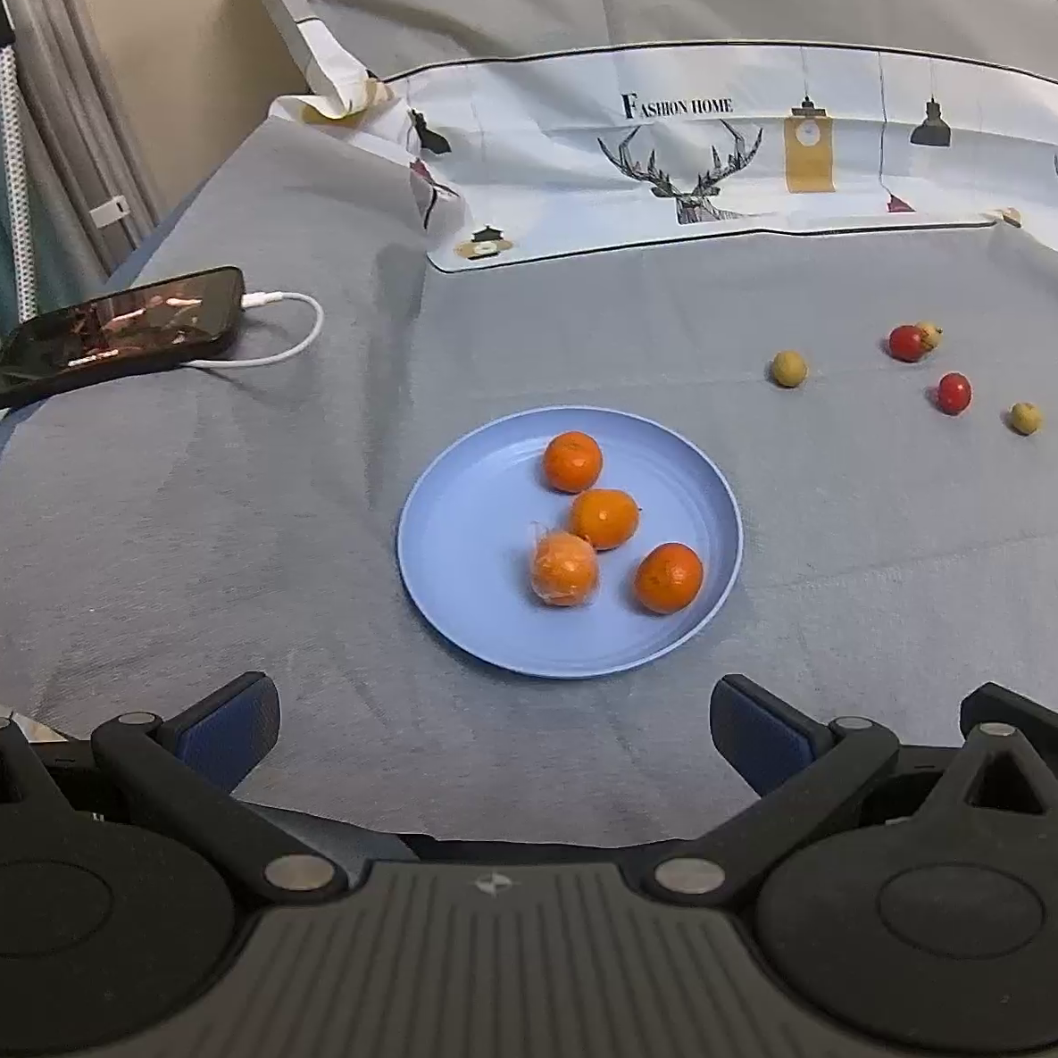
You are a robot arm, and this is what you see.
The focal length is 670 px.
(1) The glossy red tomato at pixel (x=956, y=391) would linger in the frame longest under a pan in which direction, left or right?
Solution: right
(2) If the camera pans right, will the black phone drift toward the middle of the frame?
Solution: no
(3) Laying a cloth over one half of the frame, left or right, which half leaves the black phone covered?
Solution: left
